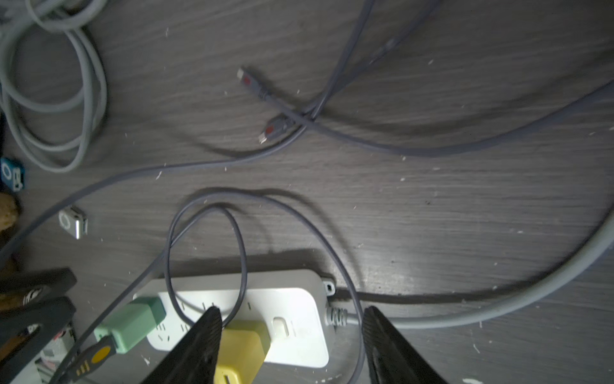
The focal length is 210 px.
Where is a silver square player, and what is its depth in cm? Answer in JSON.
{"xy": [72, 221], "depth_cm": 28.7}
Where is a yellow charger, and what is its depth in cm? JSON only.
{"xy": [242, 349], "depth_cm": 17.2}
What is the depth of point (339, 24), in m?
0.15
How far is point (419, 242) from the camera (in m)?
0.16
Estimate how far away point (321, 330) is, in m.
0.17
